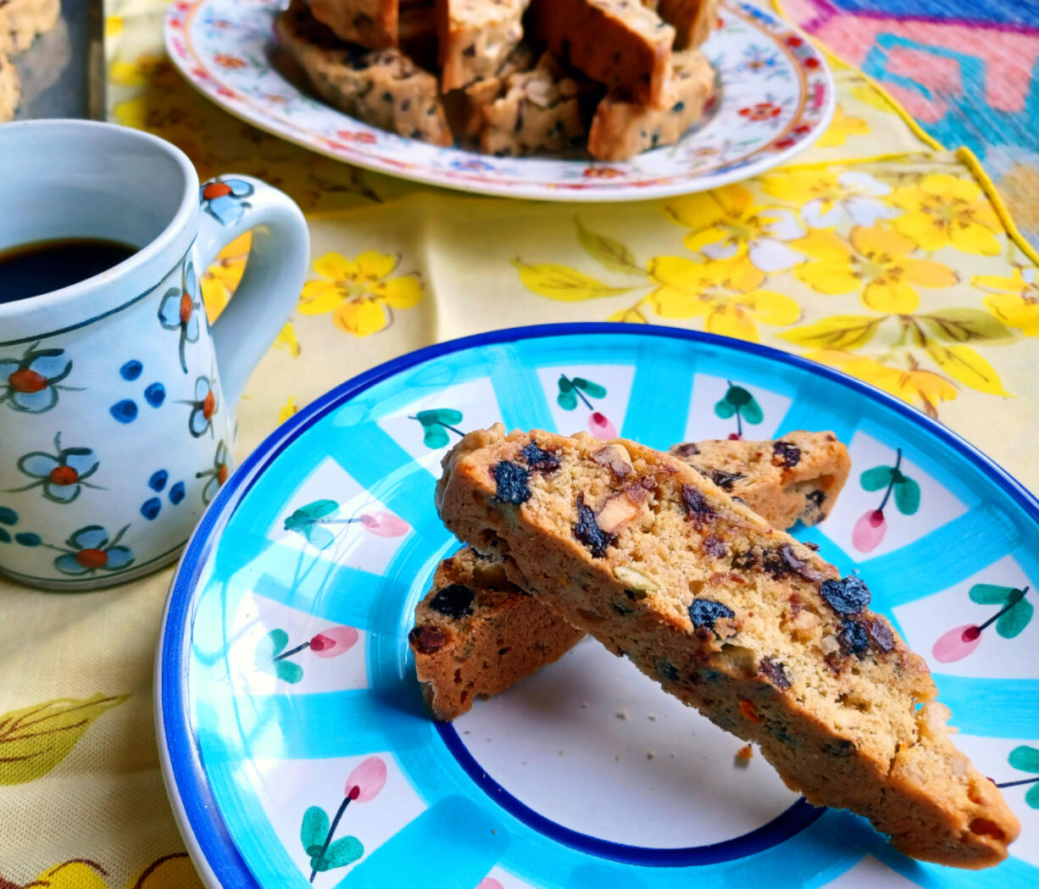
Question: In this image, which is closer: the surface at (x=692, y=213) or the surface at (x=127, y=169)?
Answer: The surface at (x=127, y=169), by the look of it.

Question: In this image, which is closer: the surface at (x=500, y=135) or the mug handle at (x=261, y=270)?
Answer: The mug handle at (x=261, y=270), by the look of it.

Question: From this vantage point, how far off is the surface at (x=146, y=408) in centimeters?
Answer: The surface at (x=146, y=408) sits about 30.2 cm away.

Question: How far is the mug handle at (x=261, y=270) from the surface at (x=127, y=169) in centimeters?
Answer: 4.7 cm

